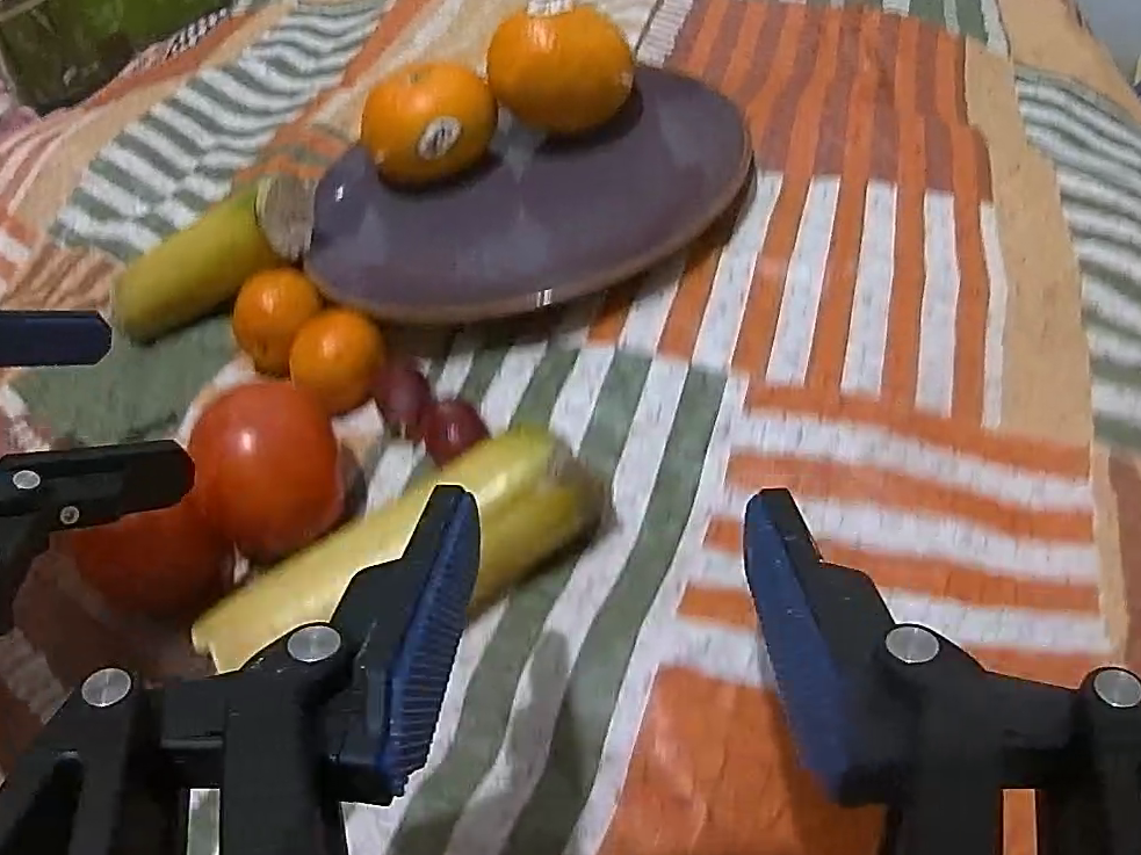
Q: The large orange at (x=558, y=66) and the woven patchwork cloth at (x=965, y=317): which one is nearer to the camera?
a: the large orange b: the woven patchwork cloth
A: b
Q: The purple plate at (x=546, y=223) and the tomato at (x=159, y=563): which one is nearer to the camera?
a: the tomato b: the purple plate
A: a
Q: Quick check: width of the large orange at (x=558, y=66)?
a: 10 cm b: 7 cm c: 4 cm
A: b
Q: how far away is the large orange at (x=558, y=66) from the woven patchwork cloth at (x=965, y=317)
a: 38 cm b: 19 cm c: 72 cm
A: b
